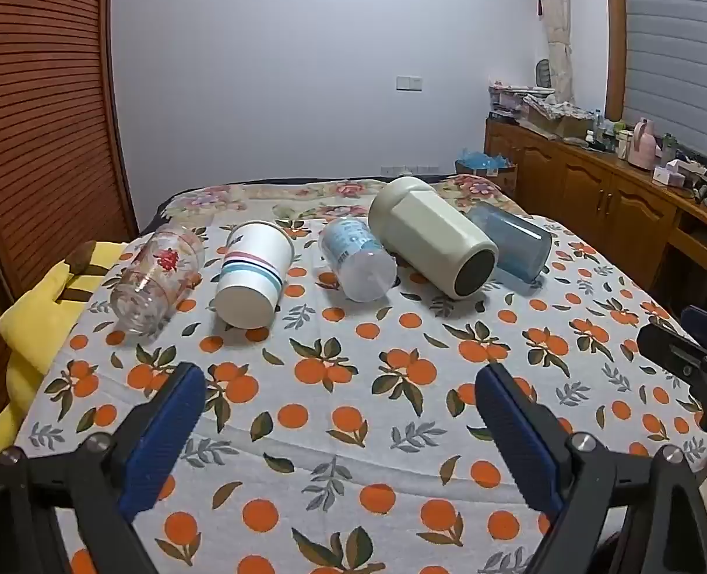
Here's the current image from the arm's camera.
Question: how far apart the surface at column 82, row 389 and the surface at column 528, row 447
I need it in m.
Answer: 0.300

Question: Could you estimate how far the surface at column 409, row 332 is from the camera, in m?
Answer: 0.305

Question: Along the viewing direction, how far away is the surface at column 580, row 296, in m?
Answer: 0.356

